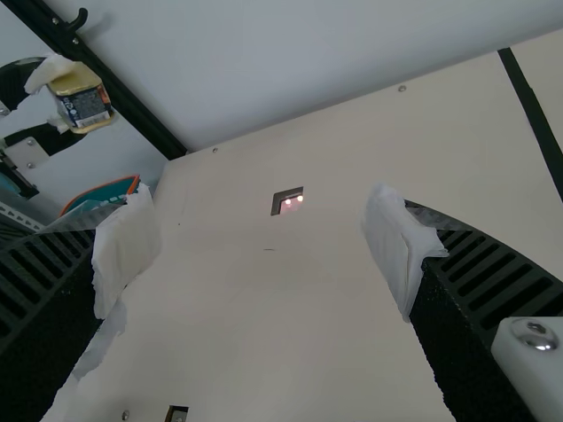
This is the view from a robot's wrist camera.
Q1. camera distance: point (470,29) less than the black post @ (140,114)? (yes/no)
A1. yes

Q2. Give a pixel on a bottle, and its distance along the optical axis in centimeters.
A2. can't see any bottle

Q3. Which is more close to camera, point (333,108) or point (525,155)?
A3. point (525,155)

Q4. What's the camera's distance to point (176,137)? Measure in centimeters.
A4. about 92.2 cm

